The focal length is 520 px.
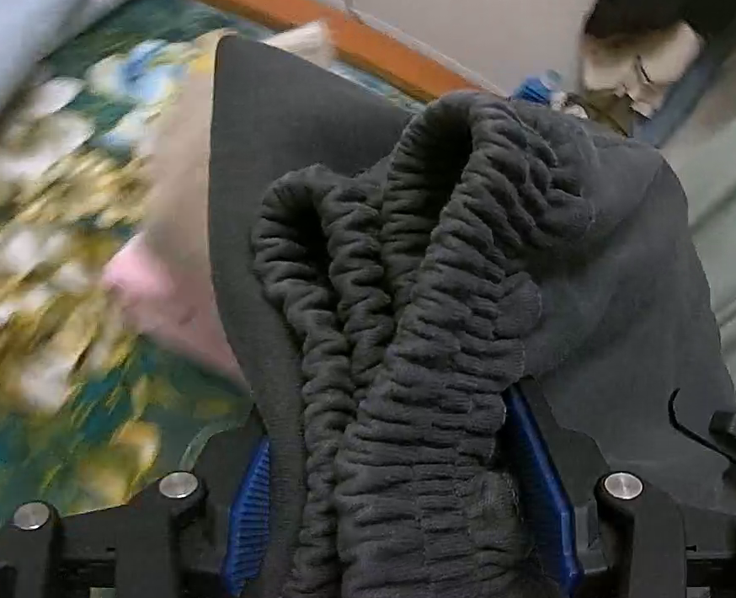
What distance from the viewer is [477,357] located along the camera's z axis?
0.321 feet

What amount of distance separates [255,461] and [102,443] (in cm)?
29.7

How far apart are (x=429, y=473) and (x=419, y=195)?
5.6 centimetres

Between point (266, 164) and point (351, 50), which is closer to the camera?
point (266, 164)

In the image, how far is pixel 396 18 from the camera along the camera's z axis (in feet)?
5.478

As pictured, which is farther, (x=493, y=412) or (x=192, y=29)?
(x=192, y=29)

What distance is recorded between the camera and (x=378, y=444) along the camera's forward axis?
0.091 m

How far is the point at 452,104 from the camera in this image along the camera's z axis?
0.100m

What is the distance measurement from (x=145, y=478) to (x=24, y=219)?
240 mm

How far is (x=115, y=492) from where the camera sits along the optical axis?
1.021 ft

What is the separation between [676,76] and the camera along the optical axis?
131.4 cm

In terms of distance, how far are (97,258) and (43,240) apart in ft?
0.174

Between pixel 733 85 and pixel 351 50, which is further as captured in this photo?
pixel 733 85

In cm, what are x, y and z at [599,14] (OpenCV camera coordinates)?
(75.0, -91.1, 138.1)

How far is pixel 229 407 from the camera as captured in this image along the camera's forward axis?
37.9 centimetres

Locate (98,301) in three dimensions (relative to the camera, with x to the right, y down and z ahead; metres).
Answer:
(-0.213, 0.006, 0.373)

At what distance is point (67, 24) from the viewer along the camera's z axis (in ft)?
1.402

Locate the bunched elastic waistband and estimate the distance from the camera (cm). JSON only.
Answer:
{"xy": [411, 330], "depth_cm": 9.4}
